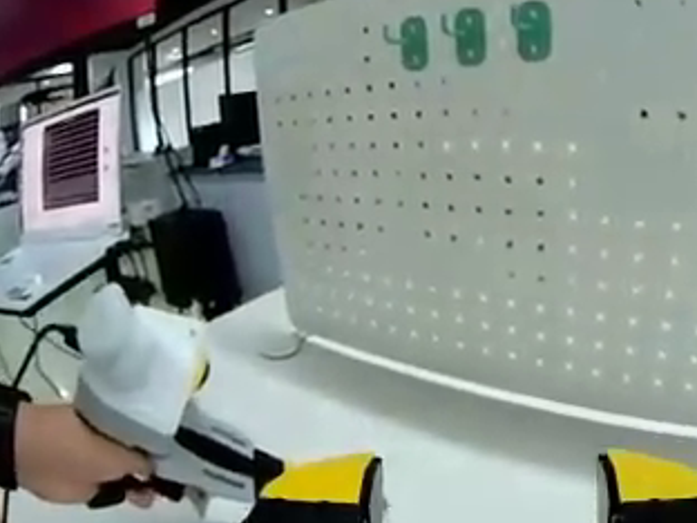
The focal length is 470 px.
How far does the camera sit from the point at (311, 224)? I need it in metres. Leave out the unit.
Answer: 0.502
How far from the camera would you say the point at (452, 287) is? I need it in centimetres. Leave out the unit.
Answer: 40.3
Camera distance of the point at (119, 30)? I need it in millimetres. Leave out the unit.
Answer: 567
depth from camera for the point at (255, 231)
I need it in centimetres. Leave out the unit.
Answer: 243.9
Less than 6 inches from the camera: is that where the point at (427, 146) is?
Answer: No
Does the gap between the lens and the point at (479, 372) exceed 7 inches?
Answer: Yes
